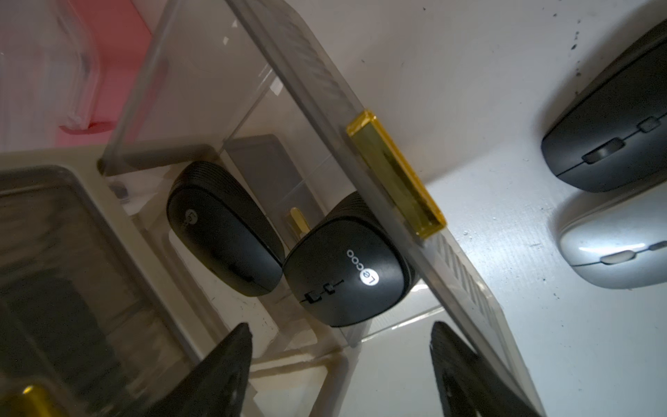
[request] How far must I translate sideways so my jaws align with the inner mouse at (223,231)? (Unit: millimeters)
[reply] From here, 72 mm left.
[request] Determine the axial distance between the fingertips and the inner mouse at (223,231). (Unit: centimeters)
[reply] 6.1 cm in the pointing direction.
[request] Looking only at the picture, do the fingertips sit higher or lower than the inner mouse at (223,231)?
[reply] The fingertips are lower in the picture.
